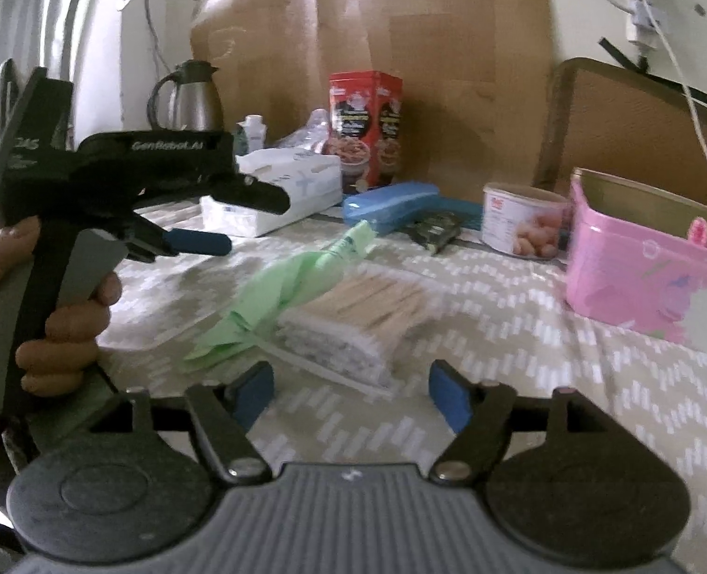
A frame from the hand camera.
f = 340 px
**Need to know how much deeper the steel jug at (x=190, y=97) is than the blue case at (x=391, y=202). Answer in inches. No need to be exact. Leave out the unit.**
9

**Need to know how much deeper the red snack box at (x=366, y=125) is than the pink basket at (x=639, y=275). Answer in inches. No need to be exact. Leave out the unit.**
11

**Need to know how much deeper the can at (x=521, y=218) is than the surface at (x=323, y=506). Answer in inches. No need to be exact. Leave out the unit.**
8

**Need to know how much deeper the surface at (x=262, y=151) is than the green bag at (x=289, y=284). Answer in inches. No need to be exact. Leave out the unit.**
6

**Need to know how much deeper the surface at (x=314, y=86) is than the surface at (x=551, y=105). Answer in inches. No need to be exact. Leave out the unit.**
7

